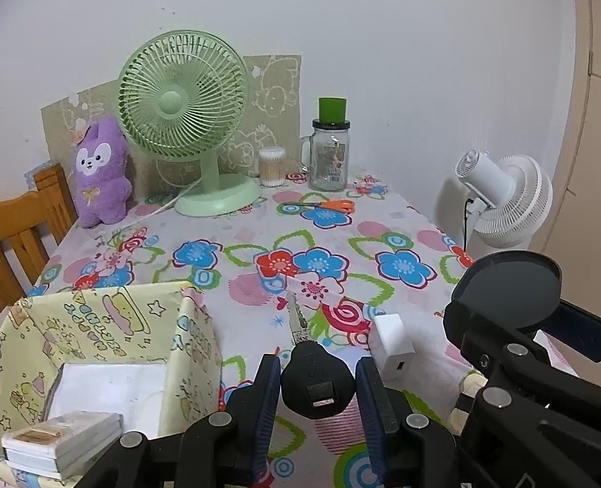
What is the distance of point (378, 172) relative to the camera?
0.76 metres

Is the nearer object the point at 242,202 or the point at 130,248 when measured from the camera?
the point at 130,248

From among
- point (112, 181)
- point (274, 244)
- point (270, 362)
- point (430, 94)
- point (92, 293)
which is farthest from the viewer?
point (430, 94)

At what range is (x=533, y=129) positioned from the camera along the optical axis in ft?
2.55

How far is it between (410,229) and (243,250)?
26.6 centimetres

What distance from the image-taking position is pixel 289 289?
342mm

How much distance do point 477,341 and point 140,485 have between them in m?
0.11

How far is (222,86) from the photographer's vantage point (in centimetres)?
37.1

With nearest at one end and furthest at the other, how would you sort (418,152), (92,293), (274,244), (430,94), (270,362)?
(270,362) < (92,293) < (274,244) < (430,94) < (418,152)

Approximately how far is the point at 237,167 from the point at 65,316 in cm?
52.5

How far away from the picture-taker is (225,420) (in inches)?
2.72

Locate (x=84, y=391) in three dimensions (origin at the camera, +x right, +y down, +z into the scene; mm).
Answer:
(-212, 131, 204)

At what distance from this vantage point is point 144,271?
0.38 meters

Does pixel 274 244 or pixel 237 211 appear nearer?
pixel 274 244

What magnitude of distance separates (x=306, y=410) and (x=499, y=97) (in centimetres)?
100.7

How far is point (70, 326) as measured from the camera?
0.648 ft

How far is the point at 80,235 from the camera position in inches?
19.22

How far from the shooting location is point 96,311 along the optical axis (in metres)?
0.20

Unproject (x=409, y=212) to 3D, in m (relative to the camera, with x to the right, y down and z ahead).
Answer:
(0.198, -0.063, 0.522)

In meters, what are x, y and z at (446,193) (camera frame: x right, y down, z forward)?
(0.449, -0.171, 0.845)

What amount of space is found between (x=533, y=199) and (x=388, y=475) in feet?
2.51

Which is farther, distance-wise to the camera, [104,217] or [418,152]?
[418,152]

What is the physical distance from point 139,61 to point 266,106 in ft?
1.04
